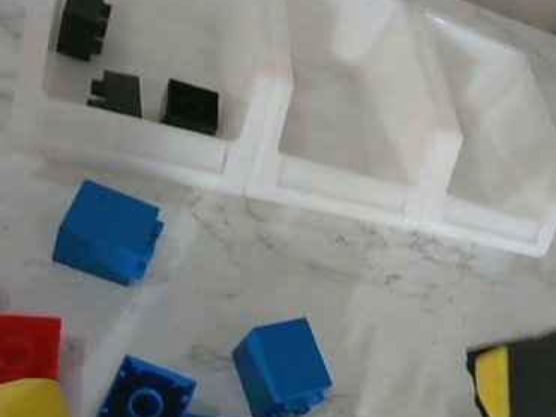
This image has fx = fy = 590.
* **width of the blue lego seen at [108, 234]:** 4.1 cm
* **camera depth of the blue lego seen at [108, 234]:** 27.6 cm
